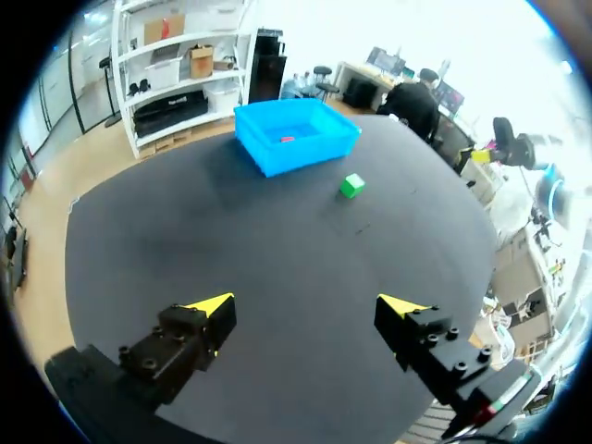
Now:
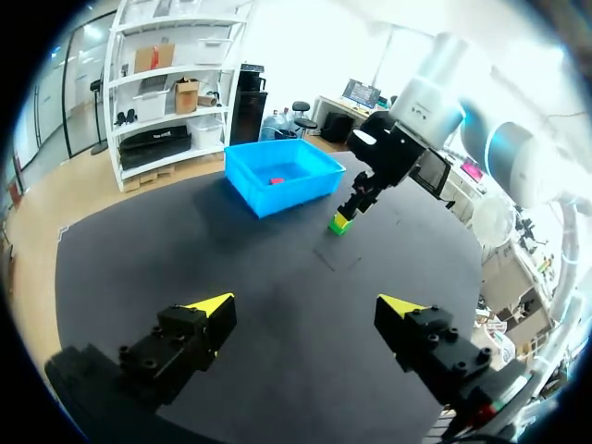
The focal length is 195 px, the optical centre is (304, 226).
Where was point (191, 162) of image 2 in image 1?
[208, 125]
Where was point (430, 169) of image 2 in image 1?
[453, 146]
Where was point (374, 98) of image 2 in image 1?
[399, 67]
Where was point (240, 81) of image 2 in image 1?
[257, 46]
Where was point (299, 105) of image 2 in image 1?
[320, 70]
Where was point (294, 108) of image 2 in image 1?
[315, 72]
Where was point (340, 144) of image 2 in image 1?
[362, 109]
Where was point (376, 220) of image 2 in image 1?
[391, 187]
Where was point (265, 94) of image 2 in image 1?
[284, 58]
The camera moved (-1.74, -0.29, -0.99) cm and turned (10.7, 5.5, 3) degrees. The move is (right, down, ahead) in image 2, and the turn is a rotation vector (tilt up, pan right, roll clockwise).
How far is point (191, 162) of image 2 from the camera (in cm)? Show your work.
In image 1: (208, 125)
Lens distortion: too large to triangulate
Depth by eye ≈ 158.2 cm
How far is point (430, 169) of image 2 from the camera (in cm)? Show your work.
In image 1: (453, 146)
Lens distortion: too large to triangulate
Depth by eye ≈ 135.2 cm
